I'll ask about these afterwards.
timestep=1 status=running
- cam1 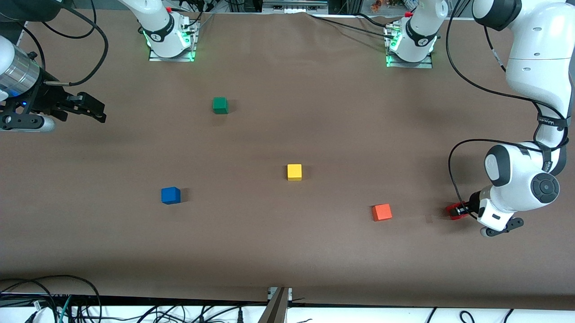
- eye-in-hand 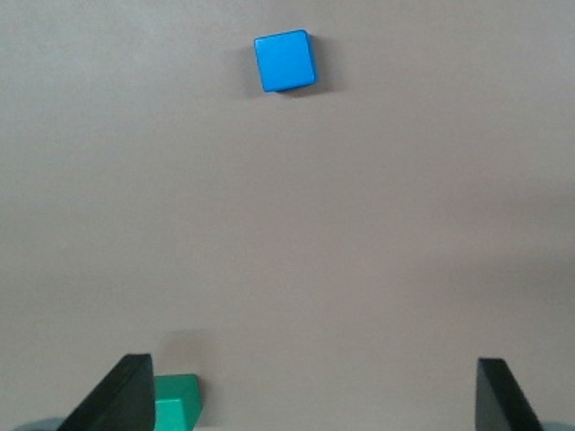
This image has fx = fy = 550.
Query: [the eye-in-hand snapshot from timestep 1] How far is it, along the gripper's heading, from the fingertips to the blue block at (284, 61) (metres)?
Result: 0.357m along the approach axis.
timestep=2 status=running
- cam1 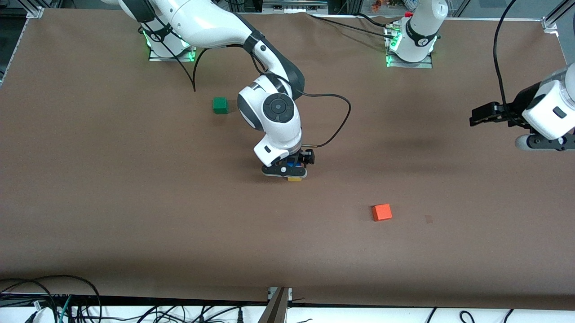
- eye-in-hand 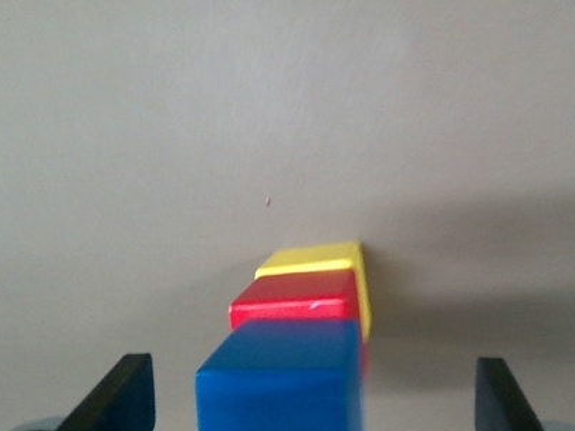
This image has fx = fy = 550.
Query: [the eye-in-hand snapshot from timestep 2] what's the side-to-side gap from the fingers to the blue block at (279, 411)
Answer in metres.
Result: My estimate is 0.013m to the left.
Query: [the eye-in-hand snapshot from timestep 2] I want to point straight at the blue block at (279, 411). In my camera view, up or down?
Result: Down from the camera's view.
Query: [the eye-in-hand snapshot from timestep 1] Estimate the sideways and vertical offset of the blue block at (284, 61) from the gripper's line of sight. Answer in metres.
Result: I'd say 0.052m to the left and 0.121m up.
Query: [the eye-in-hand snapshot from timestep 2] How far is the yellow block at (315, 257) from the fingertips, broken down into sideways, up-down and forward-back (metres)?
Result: 0.009m to the left, 0.001m up and 0.123m forward in the gripper frame.
